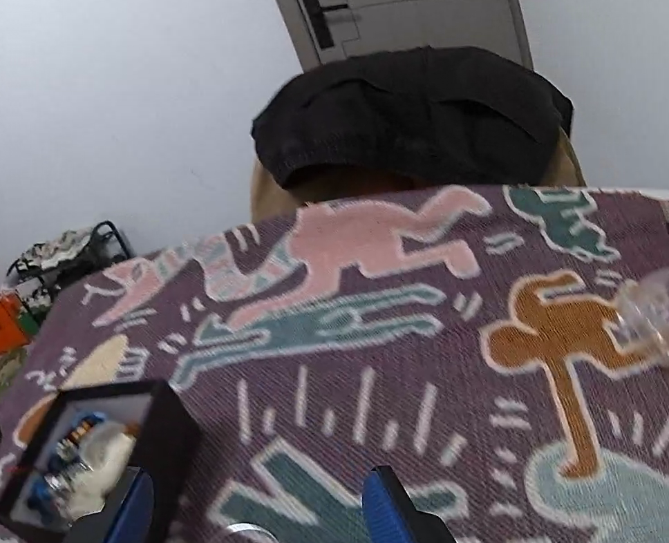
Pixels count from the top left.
Query: Need the camera-distance difference: the spot at (x=115, y=73) minus the spot at (x=258, y=407). [centimeters]
Result: 116 cm
Query: Is the spot at (x=513, y=389) nearer the camera than the spot at (x=227, y=393) is? (Y/N)
Result: Y
Query: Give me the depth of the spot at (x=379, y=385). [centimeters]
Result: 28 cm
